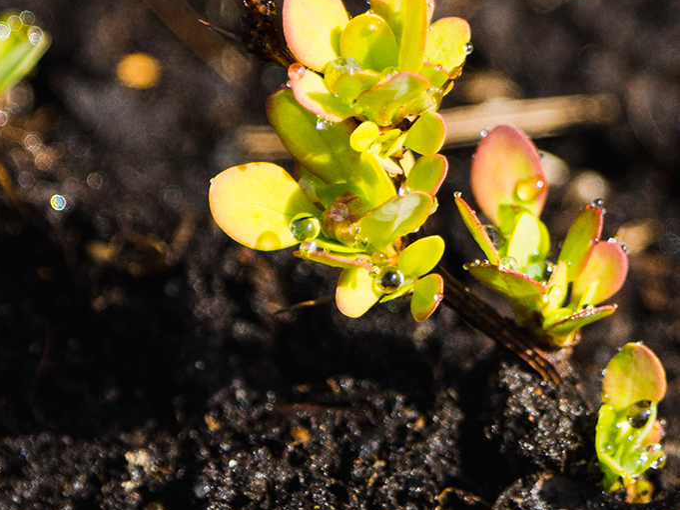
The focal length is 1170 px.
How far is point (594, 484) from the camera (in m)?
0.096
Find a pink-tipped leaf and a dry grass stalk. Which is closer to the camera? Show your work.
Pink-tipped leaf: at (507, 173), depth ≈ 9.5 cm
Dry grass stalk: at (477, 121), depth ≈ 13.9 cm
Compare the depths: 9.5 < 13.9
Closer: pink-tipped leaf
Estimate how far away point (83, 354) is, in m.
0.110
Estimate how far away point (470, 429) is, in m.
0.101
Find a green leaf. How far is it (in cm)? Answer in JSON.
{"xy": [258, 205], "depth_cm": 8.9}
